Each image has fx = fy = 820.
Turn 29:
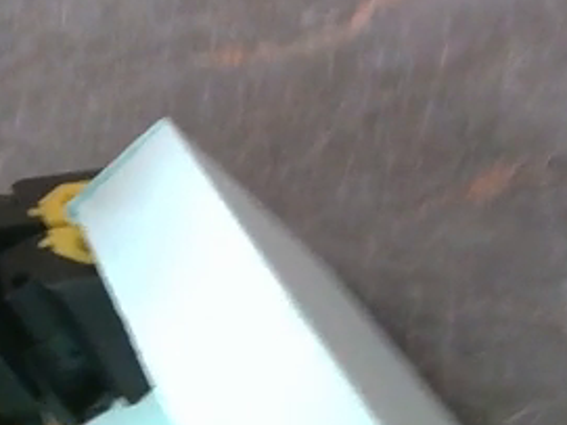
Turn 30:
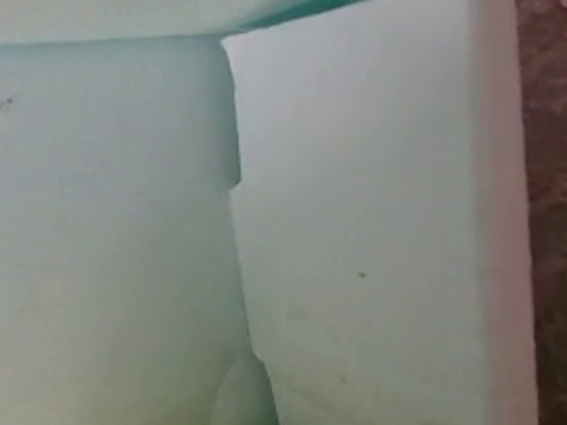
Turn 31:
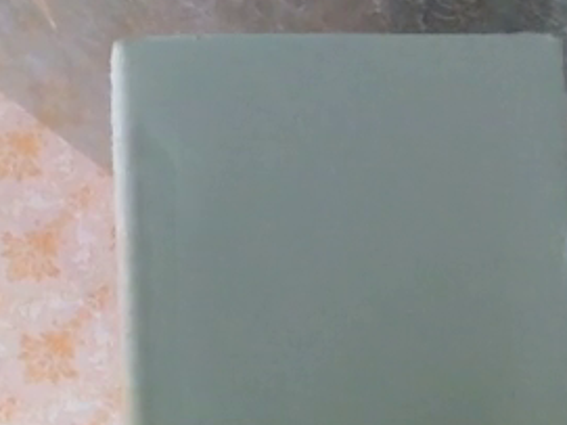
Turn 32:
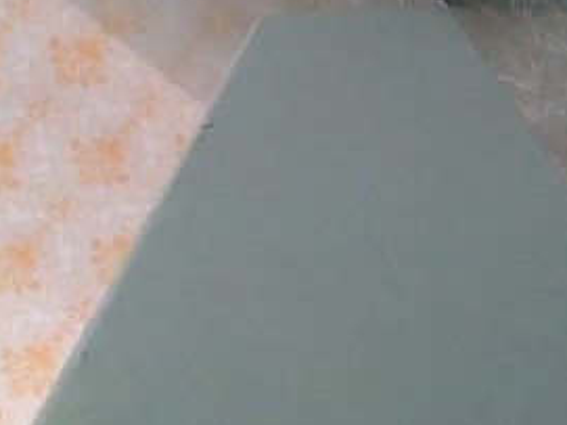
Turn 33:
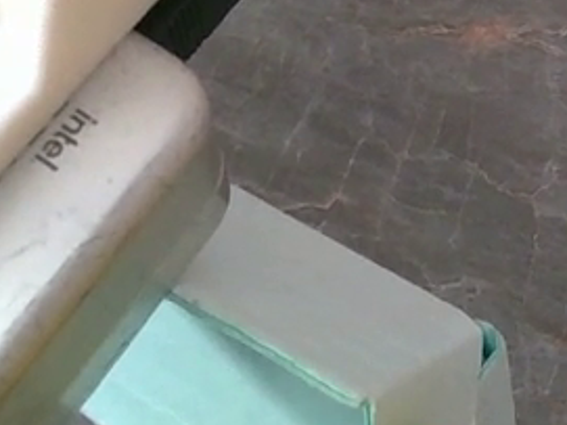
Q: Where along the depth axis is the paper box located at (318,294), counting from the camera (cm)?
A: 10.8 cm
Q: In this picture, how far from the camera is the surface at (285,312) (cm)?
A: 10.4 cm
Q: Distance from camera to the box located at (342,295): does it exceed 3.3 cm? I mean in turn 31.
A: Yes
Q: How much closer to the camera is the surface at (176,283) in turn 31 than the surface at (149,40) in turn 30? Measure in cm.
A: 2.6 cm
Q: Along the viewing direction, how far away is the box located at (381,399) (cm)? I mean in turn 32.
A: 6.4 cm
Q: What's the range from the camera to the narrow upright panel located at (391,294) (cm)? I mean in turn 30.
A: 7.1 cm
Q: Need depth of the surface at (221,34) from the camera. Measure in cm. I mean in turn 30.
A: 9.6 cm
